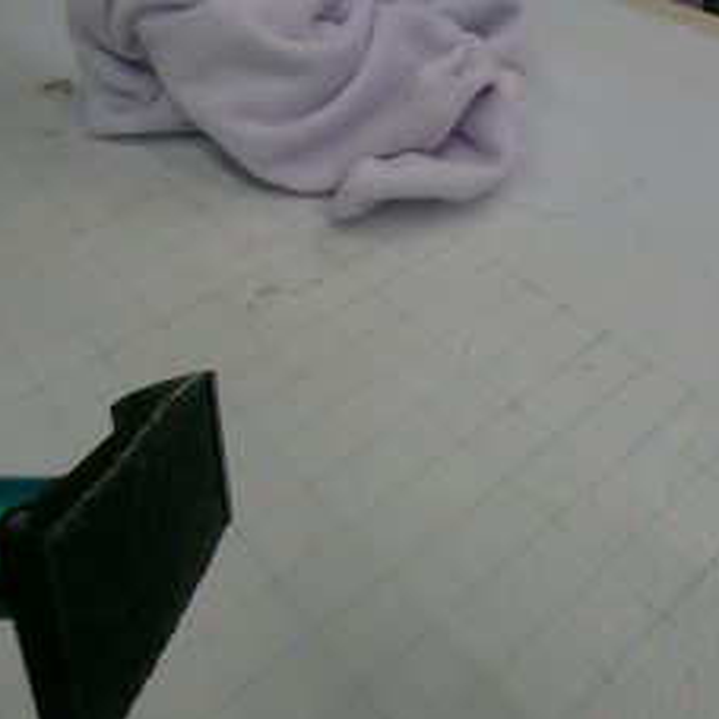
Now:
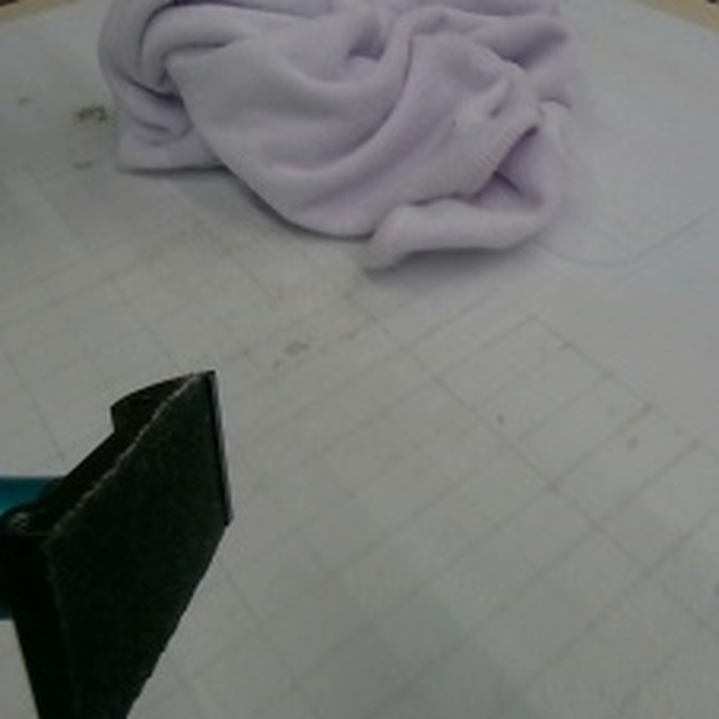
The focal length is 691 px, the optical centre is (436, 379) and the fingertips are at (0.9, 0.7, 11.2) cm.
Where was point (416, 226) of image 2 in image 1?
[381, 175]
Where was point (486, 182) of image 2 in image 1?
[446, 136]
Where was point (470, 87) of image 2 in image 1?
[431, 52]
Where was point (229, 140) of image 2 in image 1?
[199, 99]
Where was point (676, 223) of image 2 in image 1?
[625, 179]
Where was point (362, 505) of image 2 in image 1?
[334, 425]
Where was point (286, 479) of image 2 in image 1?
[261, 405]
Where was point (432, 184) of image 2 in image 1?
[396, 138]
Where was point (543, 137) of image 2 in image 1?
[500, 96]
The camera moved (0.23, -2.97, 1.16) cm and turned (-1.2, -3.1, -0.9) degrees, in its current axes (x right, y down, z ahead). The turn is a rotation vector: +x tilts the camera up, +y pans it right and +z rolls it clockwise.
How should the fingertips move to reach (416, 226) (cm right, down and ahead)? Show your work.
Match in image 1: (381, 175)
Lens distortion: small
With the camera's turn undone = (381, 175) rotated by (1.2, 3.1, 0.9) degrees = (422, 159)
Parallax in y = 159 - 226 = -67 px
Pixels from centre = 159 - 379 = -220 px
Depth = (focal length * move down - pixels from centre * move ahead) / parallax = (691 * (-2.97) - (-220) * 1.16) / (-67) = (-2052.27 - (-255.2)) / (-67) = -1797.07 / (-67) = 26.8 cm
Right of the camera = (x - centre x) * depth / focal length = (416 - 436) * 26.8 / 691 = -0.8 cm
Down from the camera = (y - centre y) * depth / focal length = (226 - 379) * 26.8 / 691 = -5.9 cm
From the fingertips = (right, down, depth) - fingertips = (-0.8, -5.9, 26.8) - (0.9, 0.7, 11.2) = (-1.7, -6.6, 15.6) cm
Between the fingers? no
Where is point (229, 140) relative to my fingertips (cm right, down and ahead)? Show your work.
Match in image 1: (199, 99)
Lens distortion: small
With the camera's turn undone = (199, 99) rotated by (1.2, 3.1, 0.9) degrees = (243, 83)
Parallax in y = 83 - 140 = -57 px
Pixels from centre = 83 - 379 = -296 px
Depth = (focal length * move down - pixels from centre * move ahead) / parallax = (691 * (-2.97) - (-296) * 1.16) / (-57) = (-2052.27 - (-343.36)) / (-57) = -1708.91 / (-57) = 30.0 cm
Right of the camera = (x - centre x) * depth / focal length = (229 - 436) * 30.0 / 691 = -9.0 cm
Down from the camera = (y - centre y) * depth / focal length = (140 - 379) * 30.0 / 691 = -10.4 cm
From the fingertips = (right, down, depth) - fingertips = (-9.0, -10.4, 30.0) - (0.9, 0.7, 11.2) = (-9.9, -11.1, 18.8) cm
Between the fingers? no
